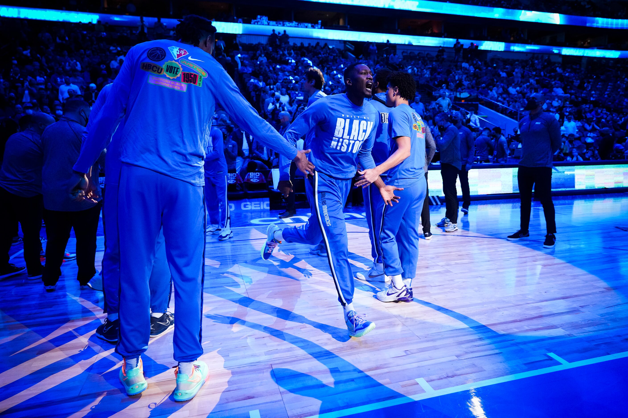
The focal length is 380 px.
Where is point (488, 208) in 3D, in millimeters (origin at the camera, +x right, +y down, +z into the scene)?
(3643, -7, 7914)

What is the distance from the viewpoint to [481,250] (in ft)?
15.9

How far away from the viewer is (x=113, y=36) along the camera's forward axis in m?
17.6

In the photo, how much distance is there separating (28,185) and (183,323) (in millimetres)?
2996

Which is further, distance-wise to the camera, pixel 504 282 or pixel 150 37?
pixel 150 37

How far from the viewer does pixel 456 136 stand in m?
5.80

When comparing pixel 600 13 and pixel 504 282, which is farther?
pixel 600 13

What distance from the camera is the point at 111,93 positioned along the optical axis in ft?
6.28

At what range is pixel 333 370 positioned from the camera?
2264 millimetres

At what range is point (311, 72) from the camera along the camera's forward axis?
3906 mm

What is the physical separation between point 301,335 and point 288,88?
13451mm

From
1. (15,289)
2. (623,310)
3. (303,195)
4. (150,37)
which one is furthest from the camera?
(150,37)

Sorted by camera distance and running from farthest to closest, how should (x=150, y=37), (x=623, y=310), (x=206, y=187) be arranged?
(x=150, y=37) > (x=206, y=187) > (x=623, y=310)

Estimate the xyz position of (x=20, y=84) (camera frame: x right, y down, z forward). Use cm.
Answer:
(-912, -388, 1180)

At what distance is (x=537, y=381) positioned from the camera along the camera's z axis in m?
2.11

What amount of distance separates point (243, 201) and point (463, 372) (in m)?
6.24

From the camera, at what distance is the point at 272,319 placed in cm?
296

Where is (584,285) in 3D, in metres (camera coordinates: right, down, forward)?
(2.57, 0.73, 3.59)

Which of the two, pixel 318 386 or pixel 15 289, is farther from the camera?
pixel 15 289

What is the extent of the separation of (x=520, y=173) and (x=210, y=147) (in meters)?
4.10

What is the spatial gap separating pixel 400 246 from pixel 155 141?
2.33m

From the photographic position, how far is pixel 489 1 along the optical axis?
29.9 meters

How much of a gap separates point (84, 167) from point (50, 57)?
1578 cm
